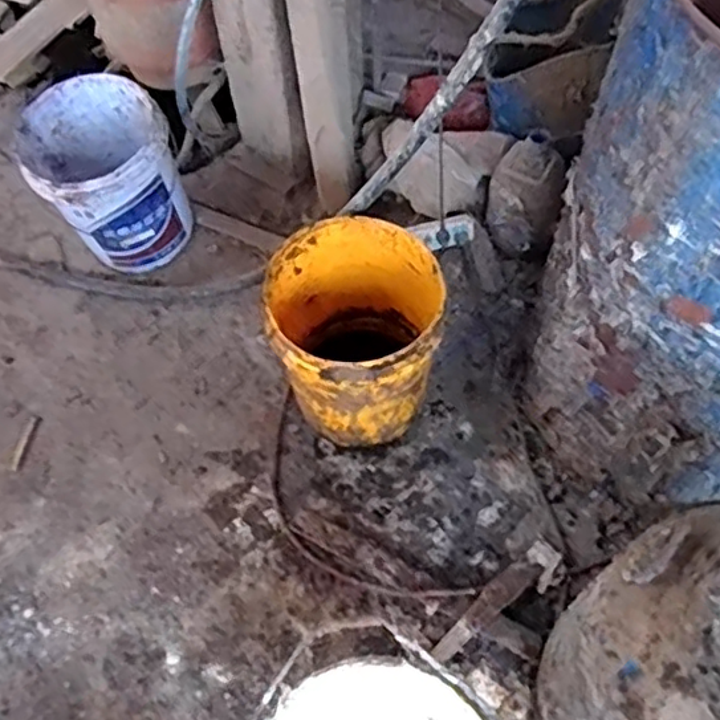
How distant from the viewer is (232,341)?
5.108 feet

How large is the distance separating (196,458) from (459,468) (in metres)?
0.509

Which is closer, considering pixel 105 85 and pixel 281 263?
pixel 281 263

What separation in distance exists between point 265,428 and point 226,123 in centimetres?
82.5

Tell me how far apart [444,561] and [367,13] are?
1221mm

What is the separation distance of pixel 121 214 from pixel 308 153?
1.411ft

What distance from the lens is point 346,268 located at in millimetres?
1351

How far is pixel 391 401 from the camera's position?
1.292 metres

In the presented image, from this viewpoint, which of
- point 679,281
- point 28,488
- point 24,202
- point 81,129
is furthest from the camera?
point 24,202

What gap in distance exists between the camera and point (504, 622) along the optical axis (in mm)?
1247

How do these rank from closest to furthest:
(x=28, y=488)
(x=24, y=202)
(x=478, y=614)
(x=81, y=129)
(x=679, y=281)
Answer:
(x=679, y=281) < (x=478, y=614) < (x=28, y=488) < (x=81, y=129) < (x=24, y=202)

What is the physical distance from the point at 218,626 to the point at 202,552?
0.137 meters

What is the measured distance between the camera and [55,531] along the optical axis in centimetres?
136.9

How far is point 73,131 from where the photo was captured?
1.556 m

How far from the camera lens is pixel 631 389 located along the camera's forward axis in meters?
1.115

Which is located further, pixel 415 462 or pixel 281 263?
pixel 415 462

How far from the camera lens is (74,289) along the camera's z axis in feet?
5.280

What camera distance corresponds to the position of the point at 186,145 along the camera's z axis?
1.727m

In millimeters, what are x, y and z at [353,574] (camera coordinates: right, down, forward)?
(-12, 378, 1298)

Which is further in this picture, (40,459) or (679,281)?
(40,459)

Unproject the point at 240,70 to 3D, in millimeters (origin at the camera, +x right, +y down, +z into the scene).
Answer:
(-250, -605, 1548)

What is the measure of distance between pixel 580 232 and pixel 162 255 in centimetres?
95.1

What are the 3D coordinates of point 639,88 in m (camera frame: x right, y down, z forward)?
(0.315, -0.306, 0.835)
